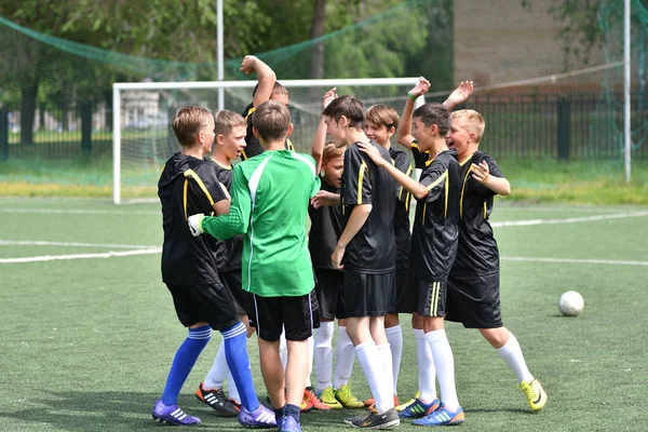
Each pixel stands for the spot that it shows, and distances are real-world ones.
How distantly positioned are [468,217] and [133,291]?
917 centimetres

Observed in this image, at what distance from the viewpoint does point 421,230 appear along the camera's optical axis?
36.0 ft

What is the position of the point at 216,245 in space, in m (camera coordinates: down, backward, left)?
(0.16, -11.14, 0.57)

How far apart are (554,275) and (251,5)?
4074 cm

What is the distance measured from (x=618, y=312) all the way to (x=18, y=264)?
29.1 feet

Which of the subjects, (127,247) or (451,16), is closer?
(127,247)

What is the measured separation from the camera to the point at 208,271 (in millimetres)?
10645

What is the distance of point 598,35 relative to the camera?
148 feet

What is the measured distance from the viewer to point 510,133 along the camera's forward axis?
52.6 metres

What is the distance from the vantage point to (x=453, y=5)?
75375 millimetres

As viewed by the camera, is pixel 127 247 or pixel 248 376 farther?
pixel 127 247

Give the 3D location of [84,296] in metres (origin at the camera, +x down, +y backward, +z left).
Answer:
(0.75, -19.44, 2.22)

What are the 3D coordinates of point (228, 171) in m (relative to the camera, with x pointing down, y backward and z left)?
(-0.24, -11.12, 0.51)

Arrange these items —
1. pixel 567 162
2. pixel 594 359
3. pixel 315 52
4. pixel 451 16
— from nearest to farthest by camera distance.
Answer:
pixel 594 359, pixel 567 162, pixel 315 52, pixel 451 16

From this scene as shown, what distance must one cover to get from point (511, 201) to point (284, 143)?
30691 millimetres

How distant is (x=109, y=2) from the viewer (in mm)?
60528

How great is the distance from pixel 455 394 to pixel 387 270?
2.49 ft

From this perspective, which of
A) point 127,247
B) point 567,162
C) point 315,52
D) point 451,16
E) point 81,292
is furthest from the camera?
point 451,16

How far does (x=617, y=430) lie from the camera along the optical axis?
411 inches

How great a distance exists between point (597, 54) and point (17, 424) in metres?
35.4

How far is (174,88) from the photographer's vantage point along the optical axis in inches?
1606

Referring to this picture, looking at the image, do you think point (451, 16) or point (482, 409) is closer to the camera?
point (482, 409)

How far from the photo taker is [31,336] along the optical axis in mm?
15672
